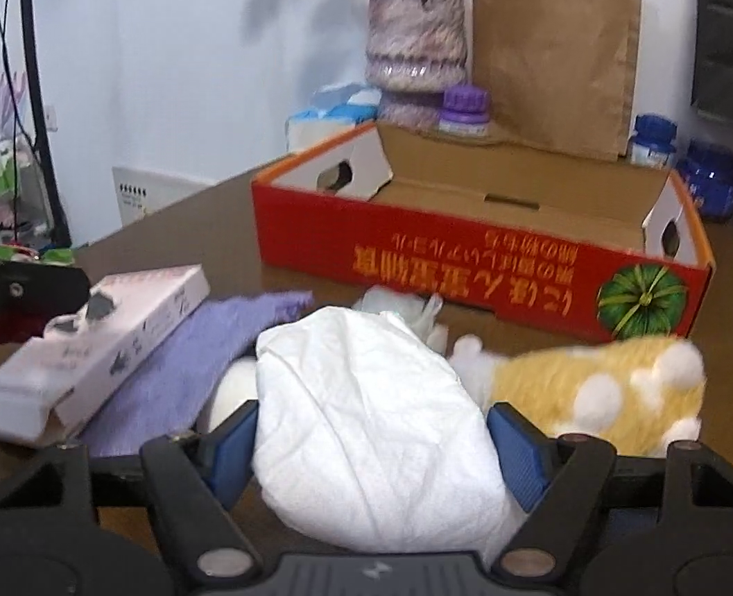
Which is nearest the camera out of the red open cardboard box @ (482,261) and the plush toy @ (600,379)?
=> The plush toy
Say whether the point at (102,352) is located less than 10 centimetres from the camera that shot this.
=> No
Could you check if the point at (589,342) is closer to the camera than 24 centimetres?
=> No
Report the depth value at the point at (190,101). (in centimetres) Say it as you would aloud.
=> Ninety-eight centimetres
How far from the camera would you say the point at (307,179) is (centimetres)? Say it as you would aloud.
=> Forty-three centimetres
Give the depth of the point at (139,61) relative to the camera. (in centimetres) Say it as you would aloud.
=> One hundred centimetres
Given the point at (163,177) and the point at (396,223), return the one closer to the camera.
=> The point at (396,223)
